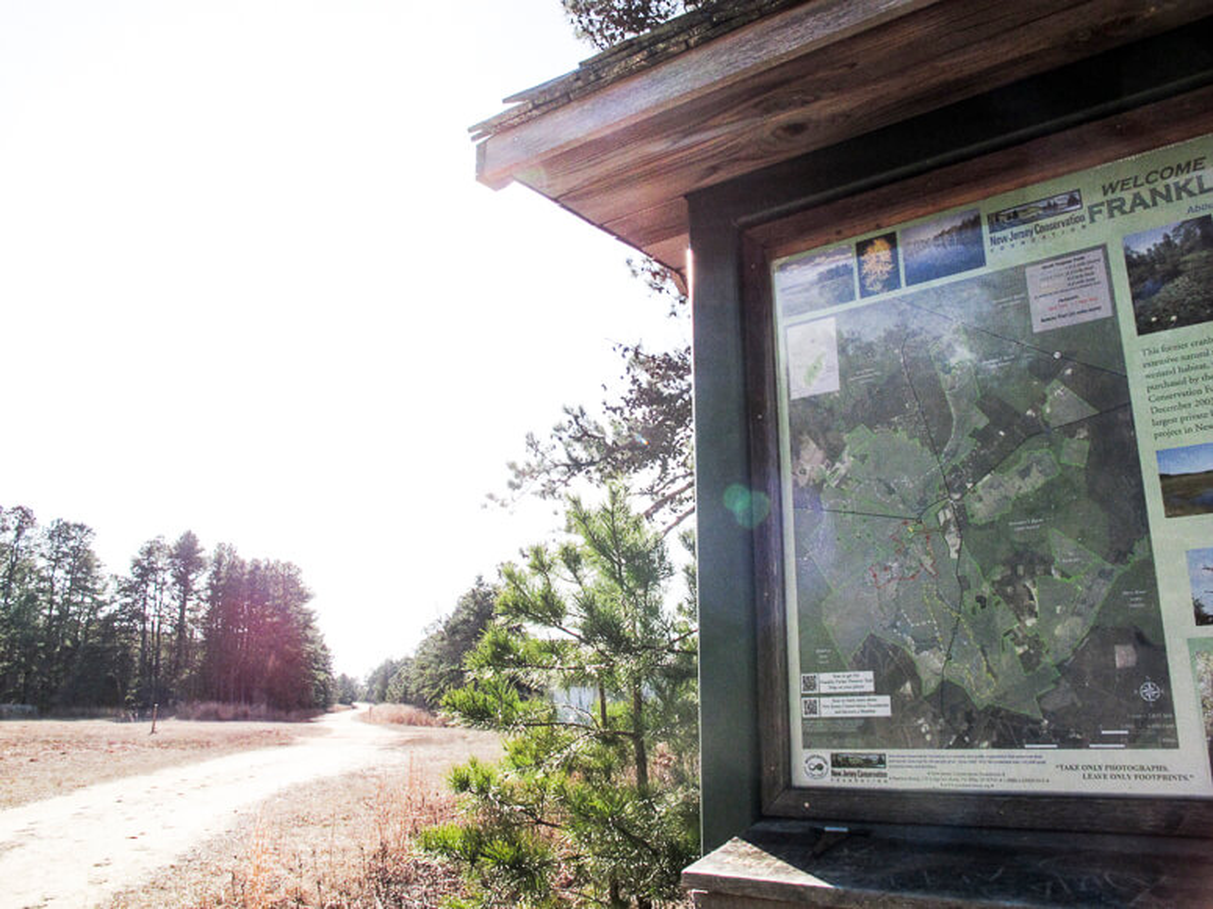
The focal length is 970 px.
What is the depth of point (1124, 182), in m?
1.270
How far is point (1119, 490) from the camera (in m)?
1.199
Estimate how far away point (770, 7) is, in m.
1.321
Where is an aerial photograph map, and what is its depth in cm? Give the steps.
Location: (974, 529)
Edges: (913, 294), (1030, 745)
Size in pixels = √((1030 - 913)² + (745 - 294)²) = 466 px
Physical size ≈ 62.0 cm
Distance = focal length · physical size / size in pixels = 970 · 62.0 / 466 = 129.1 cm
